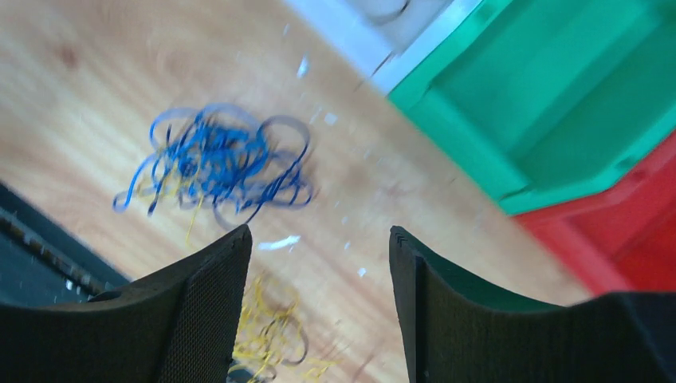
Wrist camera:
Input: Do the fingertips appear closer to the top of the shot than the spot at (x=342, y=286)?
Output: yes
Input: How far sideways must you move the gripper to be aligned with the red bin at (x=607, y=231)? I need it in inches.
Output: 8.7 inches right
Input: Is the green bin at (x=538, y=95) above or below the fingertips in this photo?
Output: above
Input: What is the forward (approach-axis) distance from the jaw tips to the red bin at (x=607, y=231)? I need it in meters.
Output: ~0.068 meters
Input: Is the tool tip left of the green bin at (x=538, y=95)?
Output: yes
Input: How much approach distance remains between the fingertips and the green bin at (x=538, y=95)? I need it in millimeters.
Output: ~134 millimeters
